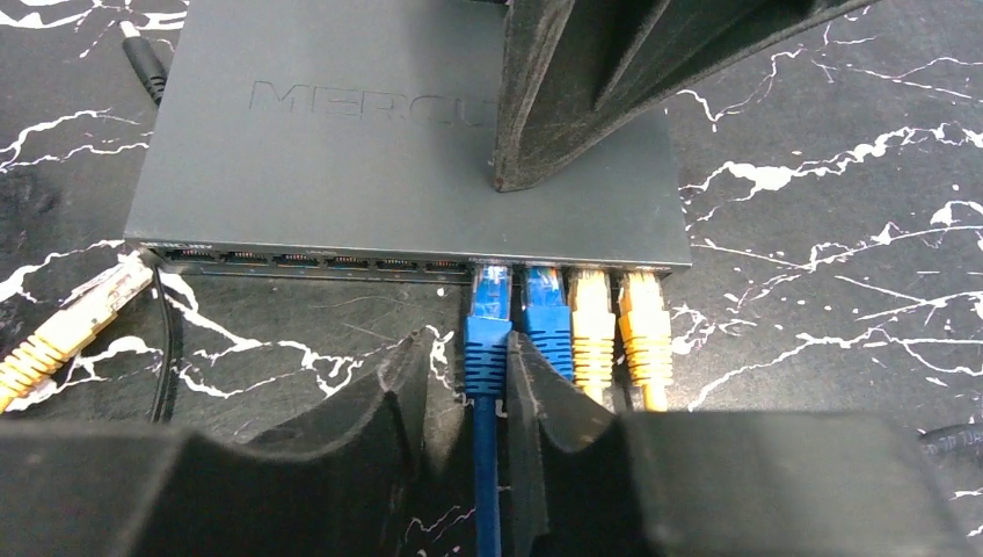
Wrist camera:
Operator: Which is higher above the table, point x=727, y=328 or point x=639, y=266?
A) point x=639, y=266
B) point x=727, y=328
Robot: A
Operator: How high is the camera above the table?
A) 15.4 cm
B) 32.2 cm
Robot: A
